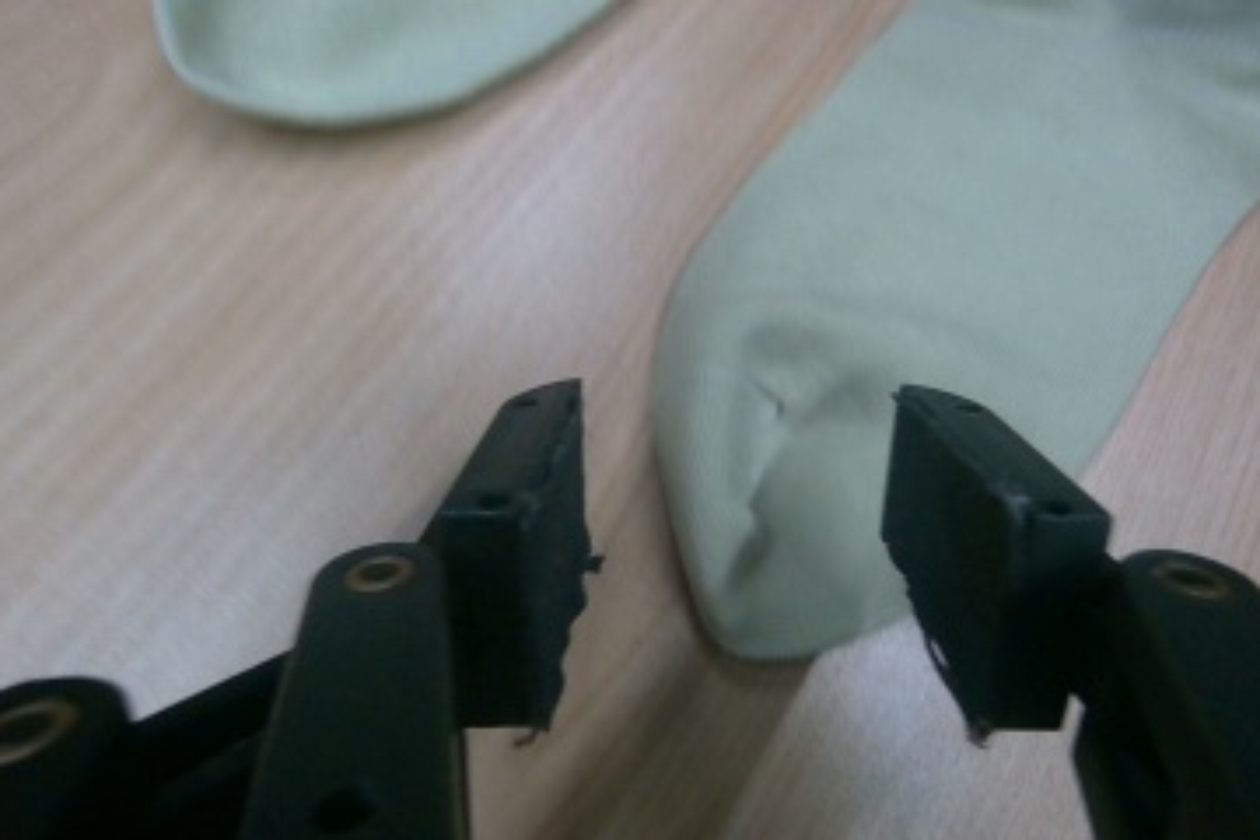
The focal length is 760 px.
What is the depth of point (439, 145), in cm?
14.0
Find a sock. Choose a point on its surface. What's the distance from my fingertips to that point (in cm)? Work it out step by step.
Where the fingertips would meet: at (733, 471), depth ≈ 11.4 cm
Sock: at (964, 239), depth ≈ 14.2 cm
Forward = object depth - fingertip depth = 14.2 - 11.4 = 2.8 cm
Right of the fingertips ≈ 4.6 cm
Down from the fingertips ≈ -4.1 cm
Distance = √(forward² + right² + down²) = √(2.8² + 4.6² + (-4.1)²) = 6.8 cm
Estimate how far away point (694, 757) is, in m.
0.109
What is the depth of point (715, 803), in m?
0.107
